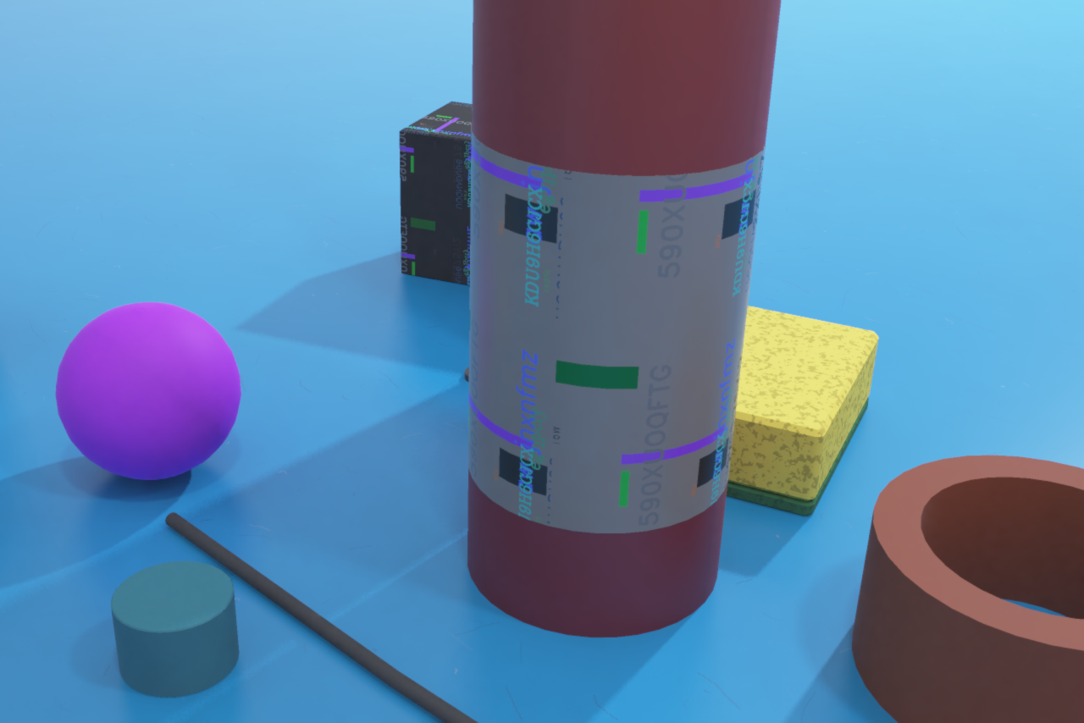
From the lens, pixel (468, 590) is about 444 mm away.
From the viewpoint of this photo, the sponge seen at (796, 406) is 493 mm away.
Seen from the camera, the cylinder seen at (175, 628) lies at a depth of 381 mm.
